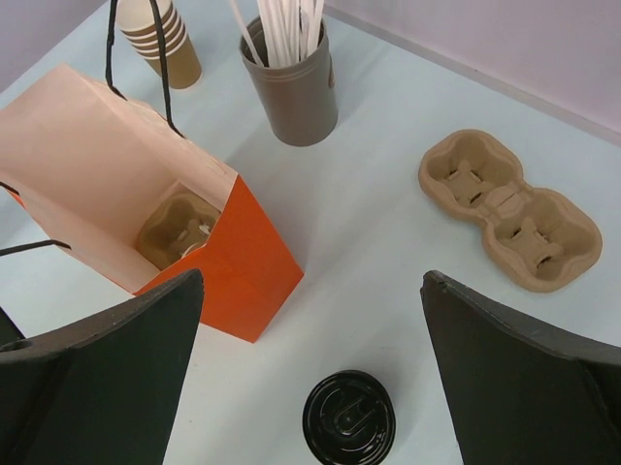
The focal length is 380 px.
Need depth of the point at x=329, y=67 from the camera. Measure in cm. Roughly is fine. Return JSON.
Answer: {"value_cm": 48}
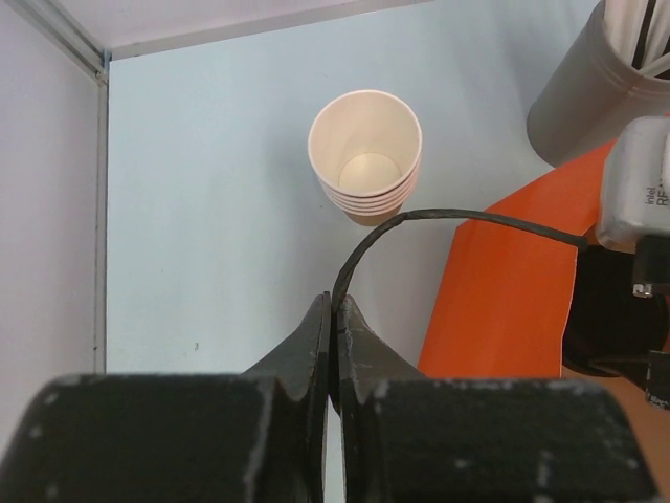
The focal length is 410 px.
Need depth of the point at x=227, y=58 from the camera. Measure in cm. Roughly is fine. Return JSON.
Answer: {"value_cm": 51}
